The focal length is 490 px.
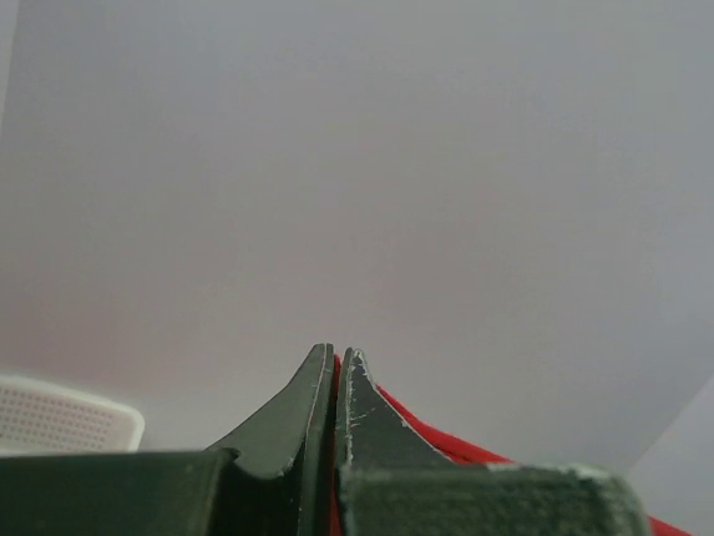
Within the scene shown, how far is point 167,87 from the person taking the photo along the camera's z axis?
0.57 m

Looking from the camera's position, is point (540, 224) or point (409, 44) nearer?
point (409, 44)

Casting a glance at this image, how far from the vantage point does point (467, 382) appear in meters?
0.83

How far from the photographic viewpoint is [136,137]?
1.939ft

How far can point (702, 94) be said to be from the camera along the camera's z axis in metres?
0.66

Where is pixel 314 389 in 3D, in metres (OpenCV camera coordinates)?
(-0.009, 0.026, 0.105)

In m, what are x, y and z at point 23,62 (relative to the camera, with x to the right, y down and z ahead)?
(-0.371, -0.227, 0.543)

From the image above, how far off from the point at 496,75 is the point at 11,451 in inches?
34.24

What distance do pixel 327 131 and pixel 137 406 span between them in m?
0.52

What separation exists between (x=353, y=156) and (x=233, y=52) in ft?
0.61

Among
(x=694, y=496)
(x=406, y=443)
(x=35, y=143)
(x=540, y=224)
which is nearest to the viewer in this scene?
(x=406, y=443)

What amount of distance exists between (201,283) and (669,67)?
2.299 ft

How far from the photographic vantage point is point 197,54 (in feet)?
1.84

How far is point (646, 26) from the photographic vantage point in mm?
612

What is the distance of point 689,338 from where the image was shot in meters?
0.85

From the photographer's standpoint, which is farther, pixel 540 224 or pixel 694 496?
pixel 694 496

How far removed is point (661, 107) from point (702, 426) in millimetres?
615

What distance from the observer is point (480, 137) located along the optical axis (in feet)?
2.12

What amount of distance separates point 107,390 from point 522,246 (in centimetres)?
66.7

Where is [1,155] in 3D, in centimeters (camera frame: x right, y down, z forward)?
(-42.2, -13.4, 58.0)

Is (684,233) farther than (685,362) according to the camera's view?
No

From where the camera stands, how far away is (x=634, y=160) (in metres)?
0.69

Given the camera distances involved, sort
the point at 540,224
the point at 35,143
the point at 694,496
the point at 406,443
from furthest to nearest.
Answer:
1. the point at 694,496
2. the point at 540,224
3. the point at 35,143
4. the point at 406,443
